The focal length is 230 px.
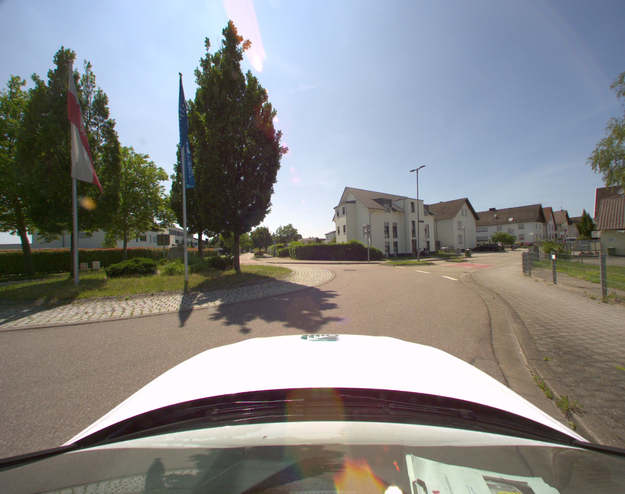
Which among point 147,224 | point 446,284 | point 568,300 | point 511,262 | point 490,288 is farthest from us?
point 147,224

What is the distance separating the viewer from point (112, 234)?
26451 millimetres

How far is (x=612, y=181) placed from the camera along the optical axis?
16139 mm

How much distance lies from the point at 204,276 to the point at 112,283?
2968 millimetres

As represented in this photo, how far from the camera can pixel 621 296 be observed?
17.5 ft

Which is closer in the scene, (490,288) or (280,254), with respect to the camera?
(490,288)

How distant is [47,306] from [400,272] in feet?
45.3

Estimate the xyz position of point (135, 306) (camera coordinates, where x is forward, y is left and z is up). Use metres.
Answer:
(5.93, 4.60, -1.52)

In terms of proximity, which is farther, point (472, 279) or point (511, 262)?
point (511, 262)

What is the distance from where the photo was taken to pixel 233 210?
32.8ft

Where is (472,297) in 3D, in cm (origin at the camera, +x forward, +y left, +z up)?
(654, -434, -143)

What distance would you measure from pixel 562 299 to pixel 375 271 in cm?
831

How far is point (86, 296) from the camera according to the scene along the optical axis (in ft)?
22.5

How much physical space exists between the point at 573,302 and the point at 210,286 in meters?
10.1

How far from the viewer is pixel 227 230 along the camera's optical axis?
10.8m

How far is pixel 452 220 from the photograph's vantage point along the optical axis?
4541cm

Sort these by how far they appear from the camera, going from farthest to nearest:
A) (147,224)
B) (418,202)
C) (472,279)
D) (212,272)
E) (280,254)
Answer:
(280,254), (418,202), (147,224), (212,272), (472,279)

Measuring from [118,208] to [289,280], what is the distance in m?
8.80

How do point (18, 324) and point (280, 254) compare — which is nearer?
point (18, 324)

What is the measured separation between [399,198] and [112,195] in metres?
40.4

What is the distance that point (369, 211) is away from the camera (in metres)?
31.9

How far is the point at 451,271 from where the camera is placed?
13.8 m

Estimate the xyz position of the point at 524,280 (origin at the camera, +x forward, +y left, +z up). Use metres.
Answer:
(9.27, -8.24, -1.36)
